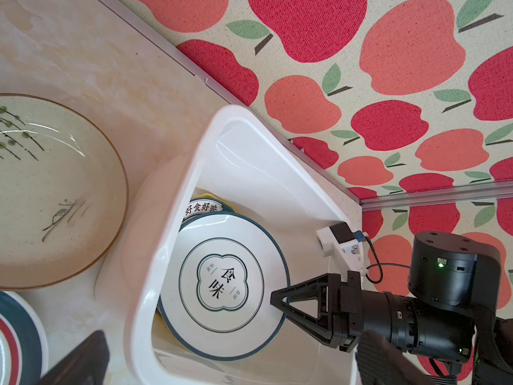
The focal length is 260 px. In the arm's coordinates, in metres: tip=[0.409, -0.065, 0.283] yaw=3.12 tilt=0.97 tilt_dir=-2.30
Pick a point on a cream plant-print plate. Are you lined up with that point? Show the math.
Cream plant-print plate: pixel (10, 177)
Going straight down, the gripper lands at: (137, 307)
Gap right in the picture ≈ -0.063 m
Gap up in the picture ≈ 0.100 m
Picture right, in the arm's axes = (cos(yaw), sin(yaw)) = (cos(3.12), sin(3.12)) = (-1.000, 0.022)
Picture up, in the arm's axes = (-sin(yaw), cos(yaw)) = (-0.022, -1.000)
Move = gap right × picture right + gap up × picture up = -0.063 × (-1.000, 0.022) + 0.100 × (-0.022, -1.000) = (0.061, -0.101) m
New position = tip + move = (0.409, -0.065) + (0.061, -0.101) = (0.470, -0.166) m
Distance to move = √(0.061² + (-0.101)²) = 0.118 m
Lined up (within 0.02 m)? 0.118 ≥ 0.02, so no
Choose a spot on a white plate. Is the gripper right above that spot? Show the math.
White plate: pixel (228, 267)
Going straight down, the gripper lands at: (137, 307)
Gap right in the picture ≈ 0.157 m
Gap up in the picture ≈ 0.013 m
Picture right, in the arm's axes = (cos(yaw), sin(yaw)) = (cos(3.12), sin(3.12)) = (-1.000, 0.022)
Picture up, in the arm's axes = (-sin(yaw), cos(yaw)) = (-0.022, -1.000)
Move = gap right × picture right + gap up × picture up = 0.157 × (-1.000, 0.022) + 0.013 × (-0.022, -1.000) = (-0.157, -0.010) m
New position = tip + move = (0.409, -0.065) + (-0.157, -0.010) = (0.252, -0.075) m
Distance to move = √((-0.157)² + (-0.010)²) = 0.157 m
Lined up (within 0.02 m)? 0.157 ≥ 0.02, so no
